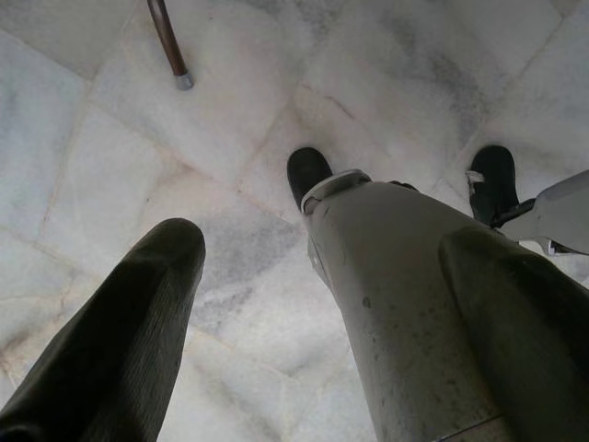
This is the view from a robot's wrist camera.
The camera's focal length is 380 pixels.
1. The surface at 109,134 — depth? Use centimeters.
approximately 57.2 cm
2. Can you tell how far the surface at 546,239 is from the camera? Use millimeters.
approximately 418 mm
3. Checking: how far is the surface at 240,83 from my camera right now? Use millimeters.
approximately 564 mm
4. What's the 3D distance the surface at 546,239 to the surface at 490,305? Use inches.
approximately 16.4 in
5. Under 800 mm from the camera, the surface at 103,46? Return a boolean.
true
